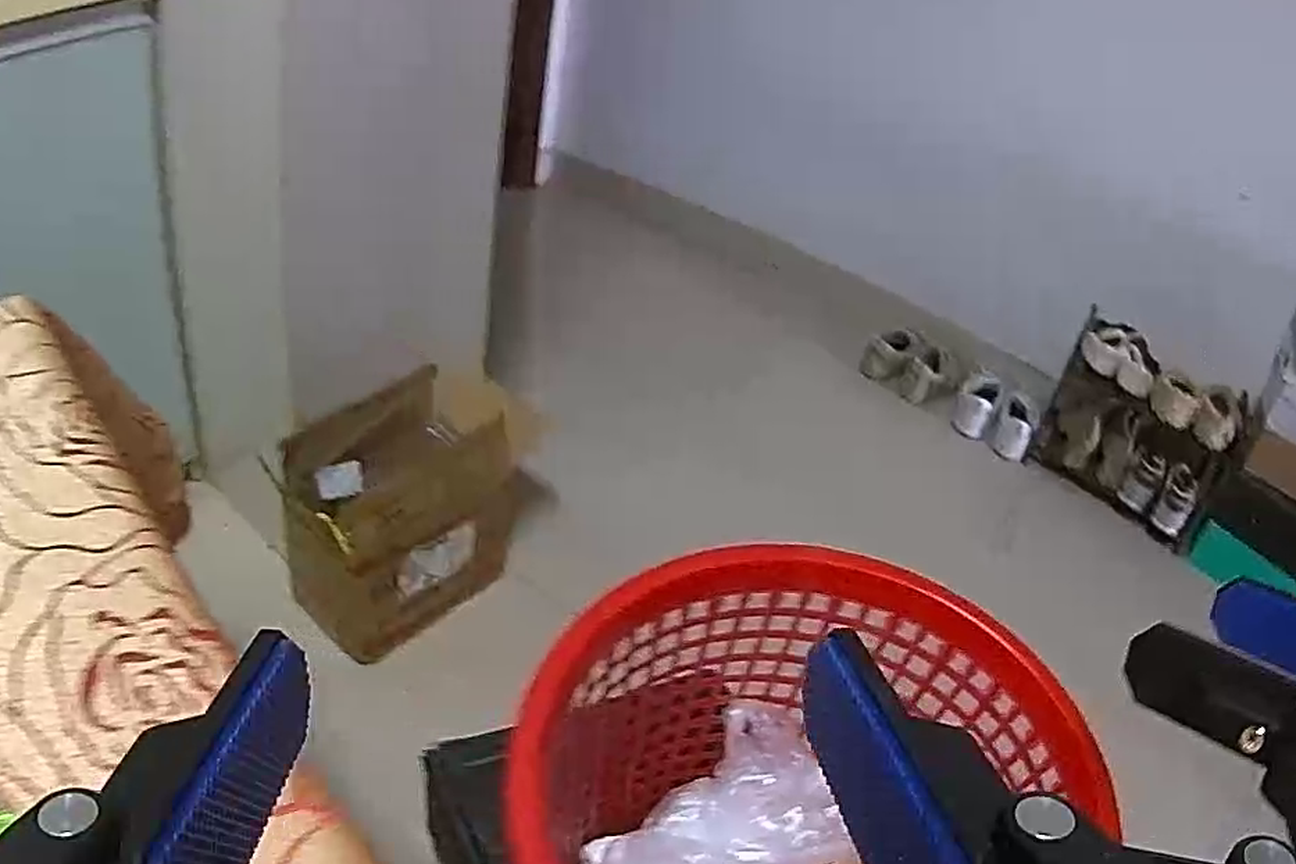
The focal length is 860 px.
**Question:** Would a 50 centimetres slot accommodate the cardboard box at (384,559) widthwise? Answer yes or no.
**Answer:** Yes

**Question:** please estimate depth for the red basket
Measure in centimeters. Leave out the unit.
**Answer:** 31.5

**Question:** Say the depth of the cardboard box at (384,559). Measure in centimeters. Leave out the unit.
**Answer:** 97.4

